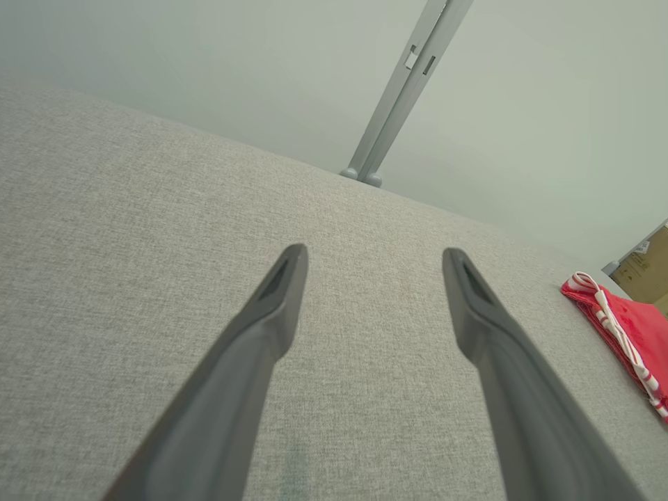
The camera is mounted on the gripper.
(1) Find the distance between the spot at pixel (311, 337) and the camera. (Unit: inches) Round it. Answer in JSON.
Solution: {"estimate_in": 8}
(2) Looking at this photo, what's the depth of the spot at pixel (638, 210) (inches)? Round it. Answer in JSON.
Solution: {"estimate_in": 33}
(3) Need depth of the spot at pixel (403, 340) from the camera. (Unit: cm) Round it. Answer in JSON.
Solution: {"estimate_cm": 22}
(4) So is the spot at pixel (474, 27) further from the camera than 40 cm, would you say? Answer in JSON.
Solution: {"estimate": true}
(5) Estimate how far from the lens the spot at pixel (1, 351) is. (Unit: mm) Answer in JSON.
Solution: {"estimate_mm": 138}
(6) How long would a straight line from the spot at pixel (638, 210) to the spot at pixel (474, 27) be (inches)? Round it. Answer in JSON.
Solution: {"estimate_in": 28}
